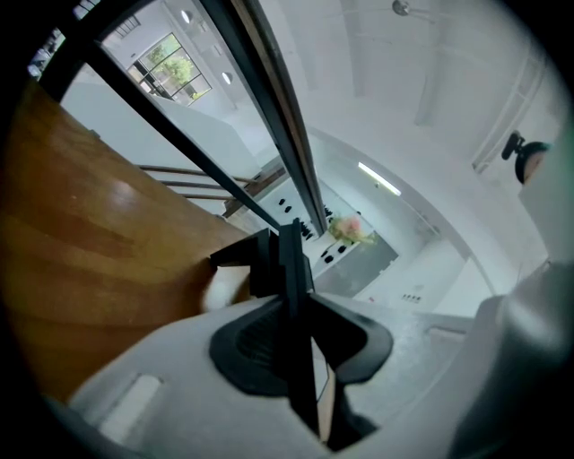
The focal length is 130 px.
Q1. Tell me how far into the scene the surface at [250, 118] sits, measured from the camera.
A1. 135.2 in

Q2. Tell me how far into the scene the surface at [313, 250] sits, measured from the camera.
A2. 21.0 in

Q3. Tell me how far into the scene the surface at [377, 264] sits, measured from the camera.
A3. 120.4 in

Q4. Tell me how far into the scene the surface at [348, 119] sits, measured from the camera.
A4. 77.7 in

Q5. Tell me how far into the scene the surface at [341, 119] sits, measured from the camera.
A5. 79.5 in

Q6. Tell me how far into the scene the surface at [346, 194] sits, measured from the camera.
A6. 143.1 in

